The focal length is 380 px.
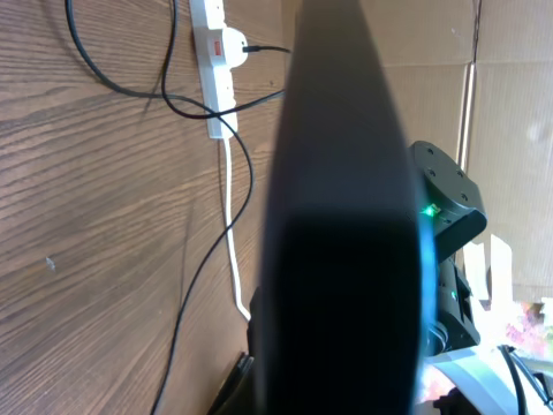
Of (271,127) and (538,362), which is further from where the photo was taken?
(538,362)

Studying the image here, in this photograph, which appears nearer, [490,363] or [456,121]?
[490,363]

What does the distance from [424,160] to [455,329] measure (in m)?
0.129

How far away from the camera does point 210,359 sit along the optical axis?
1.931ft

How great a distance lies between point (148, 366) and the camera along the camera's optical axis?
0.440m

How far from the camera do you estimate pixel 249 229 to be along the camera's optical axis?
28.88 inches

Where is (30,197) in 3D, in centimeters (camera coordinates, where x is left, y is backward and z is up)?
(18.6, -29.6, 0.7)

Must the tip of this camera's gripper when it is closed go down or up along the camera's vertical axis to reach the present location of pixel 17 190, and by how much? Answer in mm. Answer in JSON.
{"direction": "up", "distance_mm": 46}

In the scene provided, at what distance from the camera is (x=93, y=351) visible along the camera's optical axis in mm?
361

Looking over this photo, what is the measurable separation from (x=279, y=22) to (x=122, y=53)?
58.0 cm

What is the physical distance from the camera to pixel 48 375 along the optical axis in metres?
0.316

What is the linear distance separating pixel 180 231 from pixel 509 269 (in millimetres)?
844

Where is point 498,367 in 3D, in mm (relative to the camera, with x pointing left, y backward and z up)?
(-189, -303, -136)

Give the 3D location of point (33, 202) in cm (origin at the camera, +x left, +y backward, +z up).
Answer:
(18.5, -29.9, 0.4)

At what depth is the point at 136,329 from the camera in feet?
1.379

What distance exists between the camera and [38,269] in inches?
11.98

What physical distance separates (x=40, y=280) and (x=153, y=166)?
0.576ft

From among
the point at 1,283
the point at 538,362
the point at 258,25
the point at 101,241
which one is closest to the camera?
the point at 1,283

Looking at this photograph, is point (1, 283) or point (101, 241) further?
point (101, 241)

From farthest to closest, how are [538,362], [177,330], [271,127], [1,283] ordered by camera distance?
[538,362]
[271,127]
[177,330]
[1,283]

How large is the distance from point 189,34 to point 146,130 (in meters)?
0.168

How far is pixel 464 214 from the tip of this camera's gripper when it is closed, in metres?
0.178

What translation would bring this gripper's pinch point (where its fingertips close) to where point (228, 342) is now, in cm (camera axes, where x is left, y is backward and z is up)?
(8.8, -55.8, -20.0)

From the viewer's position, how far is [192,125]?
519mm

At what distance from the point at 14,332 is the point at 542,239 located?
1029mm

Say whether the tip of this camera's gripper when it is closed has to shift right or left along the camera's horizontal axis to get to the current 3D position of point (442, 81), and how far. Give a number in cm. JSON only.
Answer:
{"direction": "right", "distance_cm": 37.6}

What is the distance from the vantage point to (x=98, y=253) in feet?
1.193
